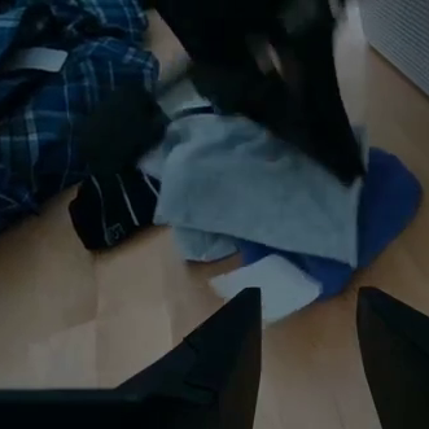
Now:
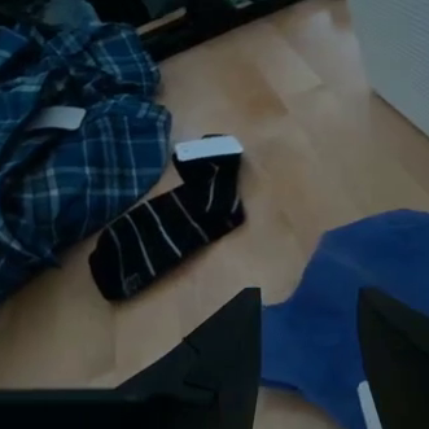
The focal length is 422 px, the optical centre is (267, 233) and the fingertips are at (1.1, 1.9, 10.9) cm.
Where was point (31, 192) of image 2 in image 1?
[9, 135]
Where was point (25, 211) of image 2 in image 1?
[2, 155]
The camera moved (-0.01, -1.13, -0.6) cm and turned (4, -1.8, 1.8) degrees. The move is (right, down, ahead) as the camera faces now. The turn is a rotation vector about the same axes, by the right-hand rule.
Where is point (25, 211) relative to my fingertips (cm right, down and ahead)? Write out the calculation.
Match in image 1: (2, 155)
Lens distortion: small
Corrected for the turn = (2, 155) rotated by (-4, 1.8, -1.8) degrees = (21, 194)
Disparity in y = 194 - 211 = -17 px
Pixels from centre = 194 - 233 = -39 px
Depth = (focal length × move down - pixels from centre × move ahead) / disparity = (422 × (-1.13) - (-39) × (-0.6)) / (-17) = (-476.86 - 23.4) / (-17) = -500.26 / (-17) = 29.4 cm
Right of the camera = (x - centre x) × depth / focal length = (25 - 267) × 29.4 / 422 = -16.9 cm
Down from the camera = (y - centre y) × depth / focal length = (211 - 233) × 29.4 / 422 = -1.5 cm
From the fingertips = (right, down, depth) - fingertips = (-16.9, -1.5, 29.4) - (1.1, 1.9, 10.9) = (-18.0, -3.4, 18.5) cm
Would closing now pinch that exact spot? no
